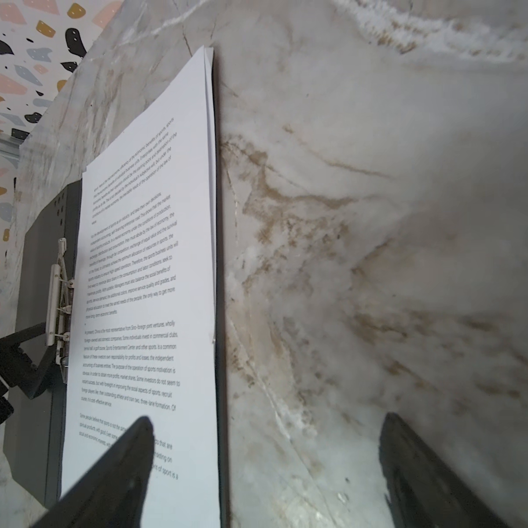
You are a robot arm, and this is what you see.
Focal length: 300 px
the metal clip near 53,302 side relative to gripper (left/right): left
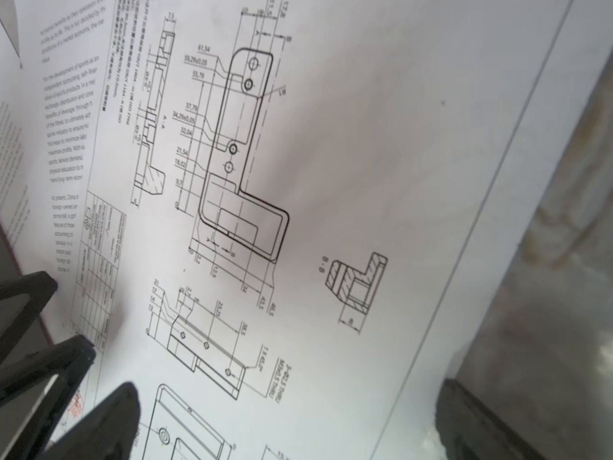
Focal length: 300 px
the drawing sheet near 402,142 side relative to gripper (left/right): right
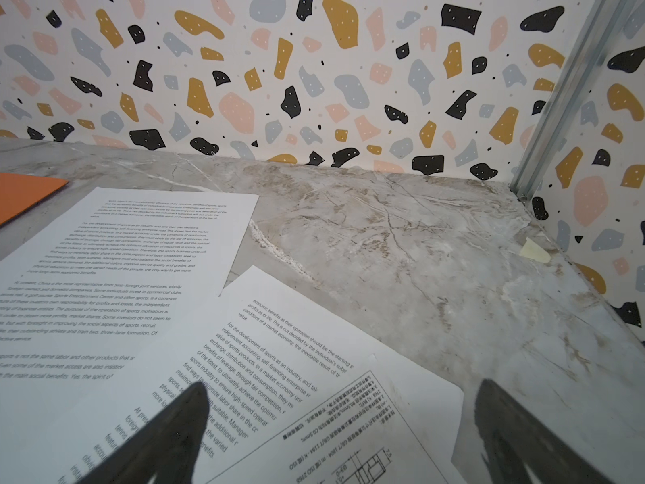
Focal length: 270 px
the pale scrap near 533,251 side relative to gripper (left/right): right
